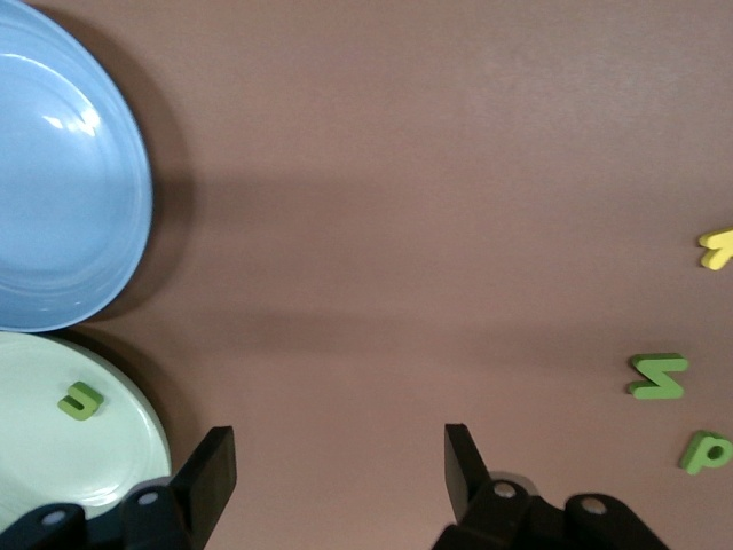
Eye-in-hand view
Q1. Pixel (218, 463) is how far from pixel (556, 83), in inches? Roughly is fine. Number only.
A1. 10

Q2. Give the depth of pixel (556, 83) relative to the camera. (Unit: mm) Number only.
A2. 249

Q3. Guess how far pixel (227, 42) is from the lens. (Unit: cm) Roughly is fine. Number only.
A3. 25

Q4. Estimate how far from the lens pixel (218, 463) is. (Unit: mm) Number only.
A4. 135

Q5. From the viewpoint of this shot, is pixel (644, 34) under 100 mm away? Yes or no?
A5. No.

